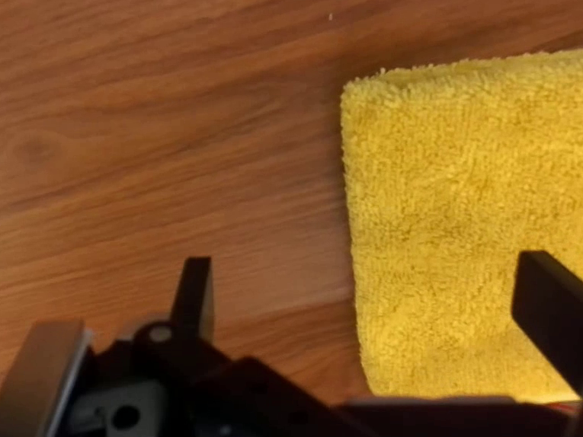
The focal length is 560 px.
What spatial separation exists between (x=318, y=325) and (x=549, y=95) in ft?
0.533

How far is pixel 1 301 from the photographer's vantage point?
0.994 feet

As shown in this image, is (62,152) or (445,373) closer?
(62,152)

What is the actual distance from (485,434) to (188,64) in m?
0.187

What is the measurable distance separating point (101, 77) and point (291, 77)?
0.081m

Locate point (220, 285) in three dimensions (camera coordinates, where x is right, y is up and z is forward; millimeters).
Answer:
(-37, -35, 293)

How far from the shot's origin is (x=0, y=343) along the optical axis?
32.0 centimetres

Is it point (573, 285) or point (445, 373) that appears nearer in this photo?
point (573, 285)

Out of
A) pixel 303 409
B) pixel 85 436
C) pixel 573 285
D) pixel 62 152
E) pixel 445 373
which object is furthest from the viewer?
pixel 445 373

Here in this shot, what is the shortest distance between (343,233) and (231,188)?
5.9cm

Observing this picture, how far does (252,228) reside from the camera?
0.273 m

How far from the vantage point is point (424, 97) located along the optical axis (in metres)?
0.212

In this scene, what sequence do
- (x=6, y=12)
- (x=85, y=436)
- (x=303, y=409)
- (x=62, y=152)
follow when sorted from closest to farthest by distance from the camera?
(x=303, y=409) → (x=85, y=436) → (x=6, y=12) → (x=62, y=152)

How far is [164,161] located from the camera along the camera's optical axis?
0.255 metres

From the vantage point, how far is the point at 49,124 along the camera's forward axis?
247 millimetres

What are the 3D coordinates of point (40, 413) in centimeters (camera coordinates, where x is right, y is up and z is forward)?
(-4.0, -3.1, 8.9)

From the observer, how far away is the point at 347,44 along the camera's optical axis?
225mm

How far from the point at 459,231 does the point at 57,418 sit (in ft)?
0.646

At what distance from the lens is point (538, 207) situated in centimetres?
24.0

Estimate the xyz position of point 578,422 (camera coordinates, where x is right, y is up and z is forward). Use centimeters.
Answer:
(4.0, -2.9, 8.1)

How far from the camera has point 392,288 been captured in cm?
26.8

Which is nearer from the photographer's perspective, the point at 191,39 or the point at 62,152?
the point at 191,39
